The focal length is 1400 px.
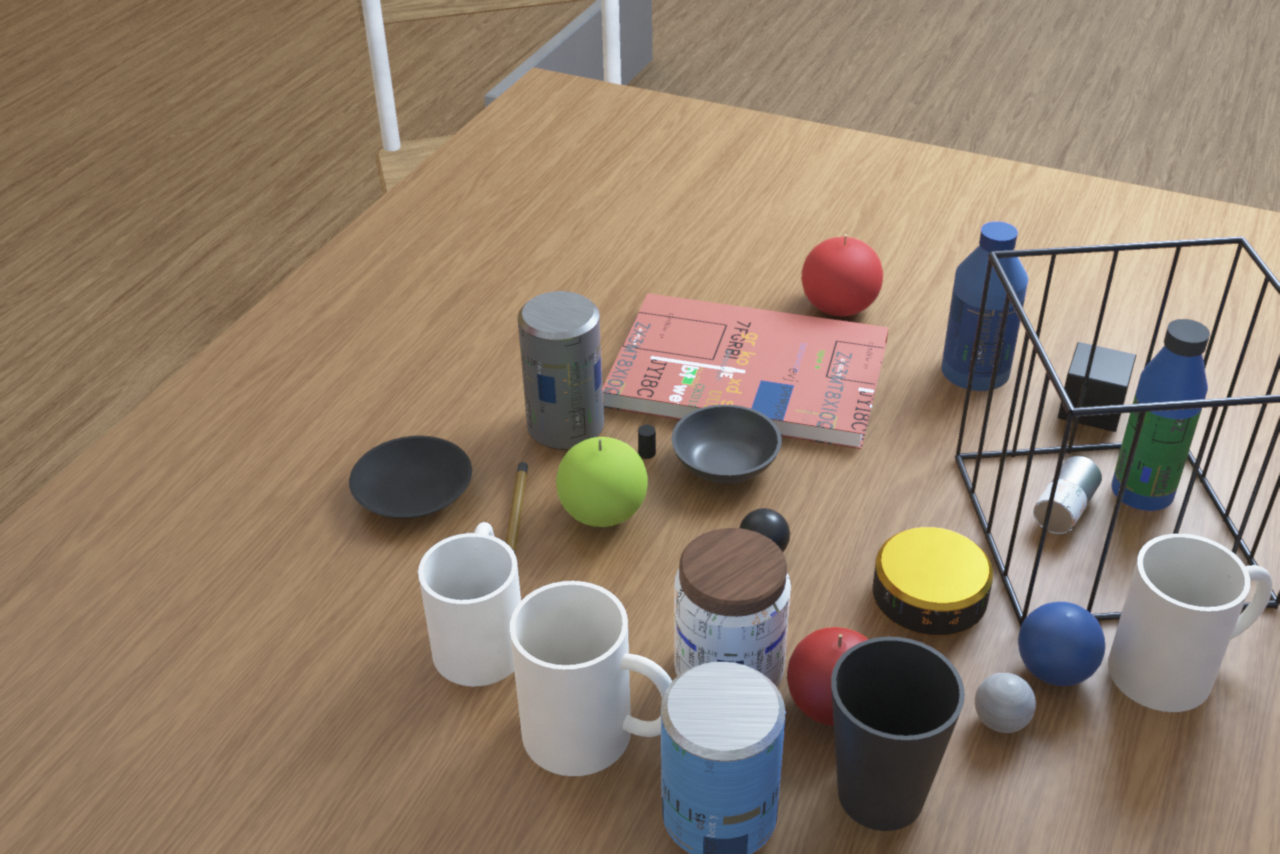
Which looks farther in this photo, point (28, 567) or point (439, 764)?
point (28, 567)

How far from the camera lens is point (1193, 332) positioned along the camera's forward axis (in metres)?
1.027

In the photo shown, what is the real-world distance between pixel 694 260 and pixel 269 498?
0.496 metres

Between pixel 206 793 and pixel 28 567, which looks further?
pixel 28 567

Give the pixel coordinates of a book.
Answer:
[750,367]

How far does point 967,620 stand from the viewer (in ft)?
3.298

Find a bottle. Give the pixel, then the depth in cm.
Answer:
[1167,427], 105.7 cm

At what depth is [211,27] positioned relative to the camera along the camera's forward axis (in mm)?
3822

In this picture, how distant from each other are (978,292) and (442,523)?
1.586 ft

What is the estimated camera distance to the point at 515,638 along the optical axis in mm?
877

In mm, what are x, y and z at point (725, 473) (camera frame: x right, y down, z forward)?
(68, 37, 1112)

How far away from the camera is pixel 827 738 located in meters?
0.946

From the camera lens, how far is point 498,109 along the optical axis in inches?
65.38

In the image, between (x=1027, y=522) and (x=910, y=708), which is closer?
(x=910, y=708)

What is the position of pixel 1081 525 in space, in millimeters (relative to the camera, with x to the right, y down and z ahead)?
(347, 77, 1100)

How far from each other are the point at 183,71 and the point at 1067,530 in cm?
311.2

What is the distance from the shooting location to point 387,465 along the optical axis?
1159 mm

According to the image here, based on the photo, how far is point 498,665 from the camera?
0.979 meters

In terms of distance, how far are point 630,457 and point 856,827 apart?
333 millimetres
